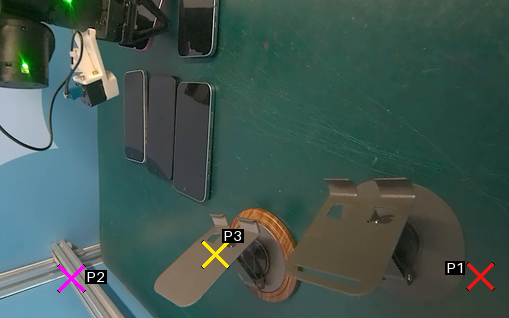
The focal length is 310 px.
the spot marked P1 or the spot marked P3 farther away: The spot marked P3
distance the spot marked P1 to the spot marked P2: 62.0 centimeters
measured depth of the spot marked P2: 56.8 centimeters
